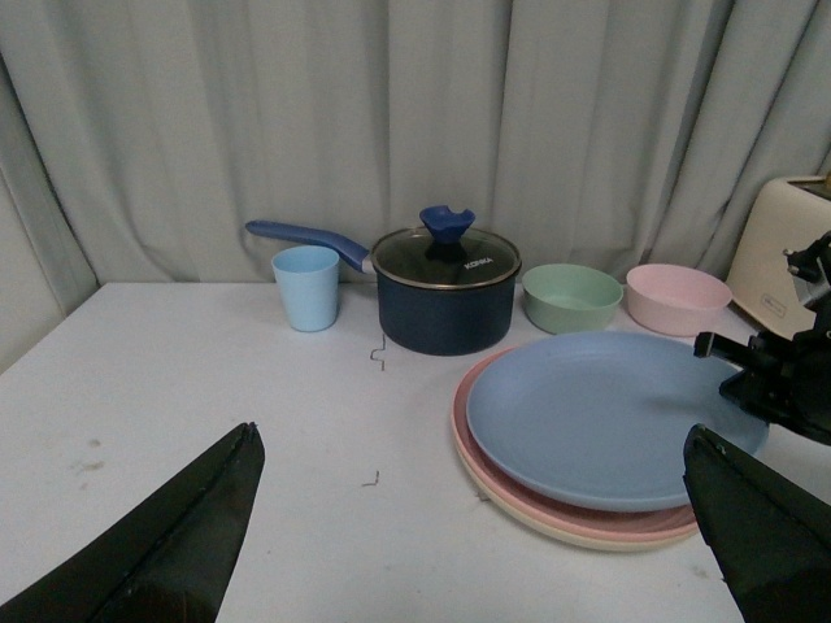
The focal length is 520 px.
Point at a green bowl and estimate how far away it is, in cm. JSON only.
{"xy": [573, 286], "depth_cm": 67.2}
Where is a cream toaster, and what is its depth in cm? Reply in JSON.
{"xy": [788, 217], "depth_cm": 58.0}
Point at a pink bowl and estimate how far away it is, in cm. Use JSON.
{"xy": [691, 295], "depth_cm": 66.4}
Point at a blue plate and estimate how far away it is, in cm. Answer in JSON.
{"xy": [584, 415], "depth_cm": 45.2}
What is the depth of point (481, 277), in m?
0.537
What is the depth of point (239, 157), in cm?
60.8
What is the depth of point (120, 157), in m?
0.604
